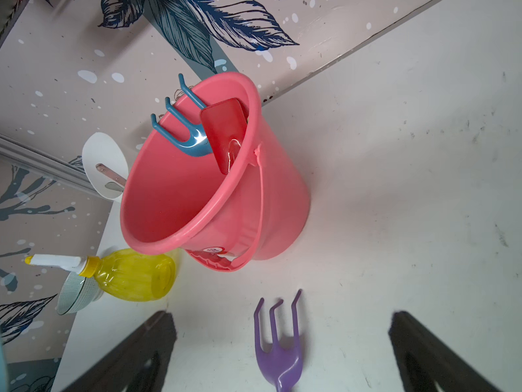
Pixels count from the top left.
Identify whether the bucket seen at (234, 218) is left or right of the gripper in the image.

left

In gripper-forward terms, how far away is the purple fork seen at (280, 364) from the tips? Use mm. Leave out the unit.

87

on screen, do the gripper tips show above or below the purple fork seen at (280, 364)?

above

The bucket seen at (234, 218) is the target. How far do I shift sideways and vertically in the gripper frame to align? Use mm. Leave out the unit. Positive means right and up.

-50, -30

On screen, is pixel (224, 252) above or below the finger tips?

above

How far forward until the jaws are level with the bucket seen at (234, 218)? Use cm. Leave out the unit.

12.5

